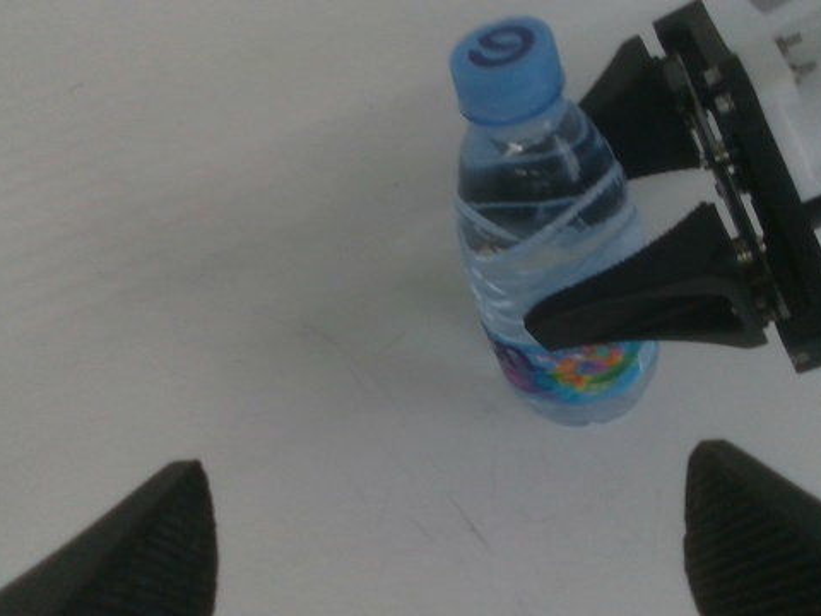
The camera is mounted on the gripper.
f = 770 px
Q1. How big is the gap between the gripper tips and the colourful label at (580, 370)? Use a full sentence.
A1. Right now, the colourful label at (580, 370) is 159 millimeters from the gripper tips.

